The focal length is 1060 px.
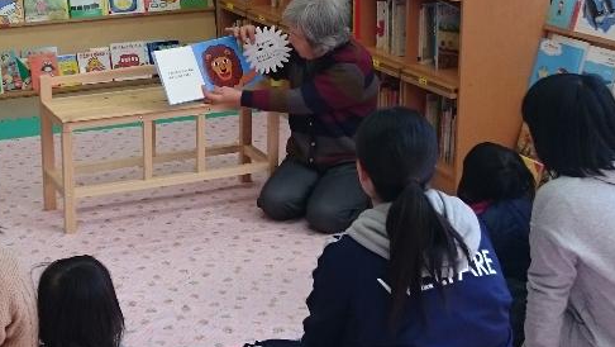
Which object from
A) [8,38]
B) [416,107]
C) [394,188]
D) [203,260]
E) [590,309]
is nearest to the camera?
[394,188]

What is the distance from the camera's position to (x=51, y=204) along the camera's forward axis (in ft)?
14.4

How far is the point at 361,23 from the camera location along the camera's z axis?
16.3 ft

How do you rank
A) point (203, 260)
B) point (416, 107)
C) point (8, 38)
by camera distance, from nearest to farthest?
point (203, 260), point (416, 107), point (8, 38)

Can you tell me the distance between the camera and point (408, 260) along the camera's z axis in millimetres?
2254

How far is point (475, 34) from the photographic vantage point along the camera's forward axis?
416 centimetres

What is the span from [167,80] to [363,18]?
117 cm

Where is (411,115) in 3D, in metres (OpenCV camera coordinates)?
(0.23, -0.13, 2.44)

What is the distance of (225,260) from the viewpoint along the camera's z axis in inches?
154

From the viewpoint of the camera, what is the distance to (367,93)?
4.18 metres

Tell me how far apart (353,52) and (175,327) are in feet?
4.52

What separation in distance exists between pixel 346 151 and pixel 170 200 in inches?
31.9

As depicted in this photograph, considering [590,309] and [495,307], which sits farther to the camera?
[590,309]

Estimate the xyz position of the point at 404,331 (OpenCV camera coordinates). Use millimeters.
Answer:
(201, 335, 2335)

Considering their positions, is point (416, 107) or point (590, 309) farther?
point (416, 107)

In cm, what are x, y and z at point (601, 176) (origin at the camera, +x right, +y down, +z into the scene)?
(76, 0, 291)

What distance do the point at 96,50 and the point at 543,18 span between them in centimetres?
283

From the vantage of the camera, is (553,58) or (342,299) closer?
(342,299)

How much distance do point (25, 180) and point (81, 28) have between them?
5.42 feet

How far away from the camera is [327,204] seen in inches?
164

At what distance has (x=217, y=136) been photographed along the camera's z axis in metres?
5.51

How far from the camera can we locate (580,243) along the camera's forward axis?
9.38 feet

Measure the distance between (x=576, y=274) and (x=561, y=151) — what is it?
325mm
